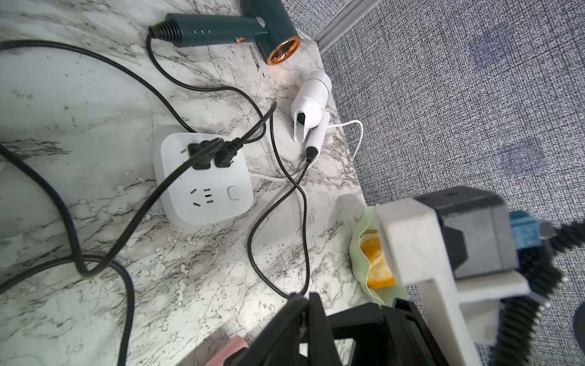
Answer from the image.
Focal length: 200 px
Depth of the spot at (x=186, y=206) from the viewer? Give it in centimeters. Roughly 20.0 cm.
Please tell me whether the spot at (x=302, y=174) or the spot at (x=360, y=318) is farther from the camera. Probably the spot at (x=302, y=174).
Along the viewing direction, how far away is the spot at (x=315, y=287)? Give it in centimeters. The depth is 34.6 cm.
